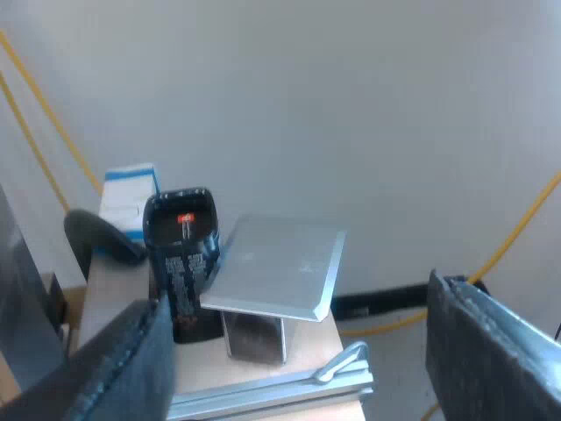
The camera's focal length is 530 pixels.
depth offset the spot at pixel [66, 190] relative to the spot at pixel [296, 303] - 476 mm
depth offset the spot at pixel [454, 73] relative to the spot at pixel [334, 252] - 383 mm
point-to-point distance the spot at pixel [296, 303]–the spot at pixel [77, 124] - 627 mm
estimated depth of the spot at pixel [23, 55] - 897 mm
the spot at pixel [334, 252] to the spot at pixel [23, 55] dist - 643 mm
